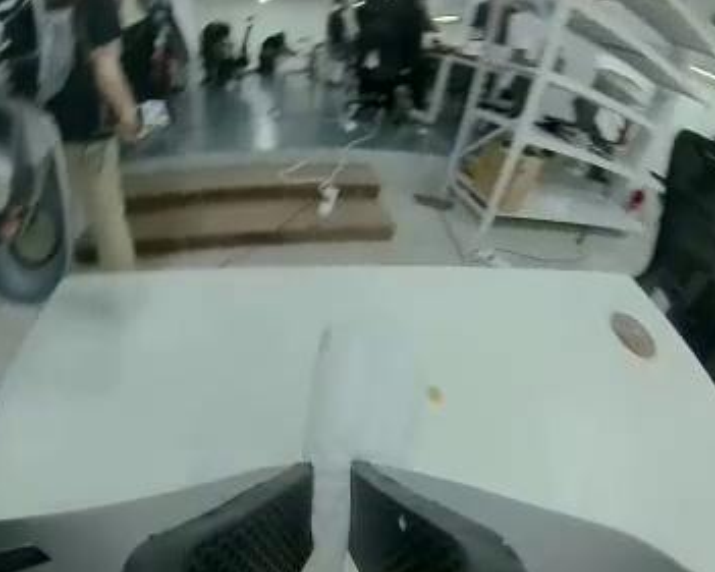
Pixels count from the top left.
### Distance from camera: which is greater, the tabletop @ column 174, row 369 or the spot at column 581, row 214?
The more distant is the spot at column 581, row 214.

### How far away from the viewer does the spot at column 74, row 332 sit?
It's about 17.0 cm away.

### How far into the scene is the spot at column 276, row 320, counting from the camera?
About 20.2 cm from the camera.

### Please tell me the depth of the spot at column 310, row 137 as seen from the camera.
240.3 cm.

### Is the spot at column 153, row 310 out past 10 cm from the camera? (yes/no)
yes

